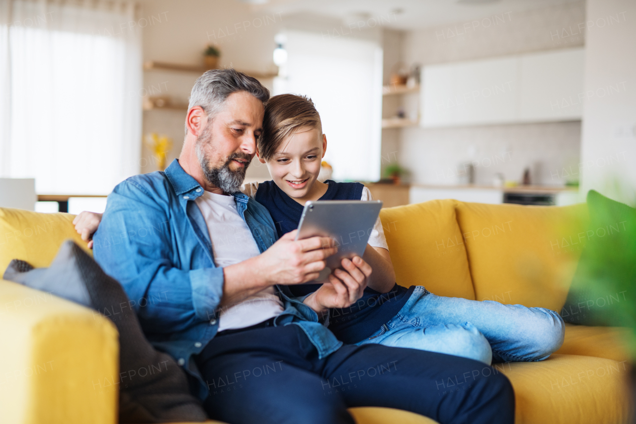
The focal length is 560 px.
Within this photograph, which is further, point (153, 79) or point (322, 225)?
point (153, 79)

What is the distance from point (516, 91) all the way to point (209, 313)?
5.13 m

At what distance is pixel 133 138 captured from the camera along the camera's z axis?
5398mm

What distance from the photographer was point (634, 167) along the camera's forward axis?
4.24 meters

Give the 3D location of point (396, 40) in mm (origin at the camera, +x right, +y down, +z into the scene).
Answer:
(996, -2175, 7121)

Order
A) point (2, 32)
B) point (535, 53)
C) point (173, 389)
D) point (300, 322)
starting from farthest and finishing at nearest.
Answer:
1. point (535, 53)
2. point (2, 32)
3. point (300, 322)
4. point (173, 389)

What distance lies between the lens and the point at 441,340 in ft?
4.75

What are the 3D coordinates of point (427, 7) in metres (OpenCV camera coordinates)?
(1.15, -2.15, 5.92)

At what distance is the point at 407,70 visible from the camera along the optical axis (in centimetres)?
712

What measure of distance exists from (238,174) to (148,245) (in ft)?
1.18

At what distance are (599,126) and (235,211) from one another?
3.75 m

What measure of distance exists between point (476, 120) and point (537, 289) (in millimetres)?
5535

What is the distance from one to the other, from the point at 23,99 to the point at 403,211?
404cm

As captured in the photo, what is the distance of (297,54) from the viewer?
640cm

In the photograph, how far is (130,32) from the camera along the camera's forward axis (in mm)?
5285

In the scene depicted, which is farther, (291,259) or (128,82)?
(128,82)

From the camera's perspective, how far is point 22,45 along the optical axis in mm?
4770

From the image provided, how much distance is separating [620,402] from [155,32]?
202 inches

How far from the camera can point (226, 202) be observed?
5.20ft

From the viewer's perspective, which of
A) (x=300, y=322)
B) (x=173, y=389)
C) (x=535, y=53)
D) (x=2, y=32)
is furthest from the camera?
(x=535, y=53)

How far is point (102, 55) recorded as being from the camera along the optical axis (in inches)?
204

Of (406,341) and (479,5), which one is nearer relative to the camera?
(406,341)

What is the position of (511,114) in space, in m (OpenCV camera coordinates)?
(1.97, -1.00, 5.73)
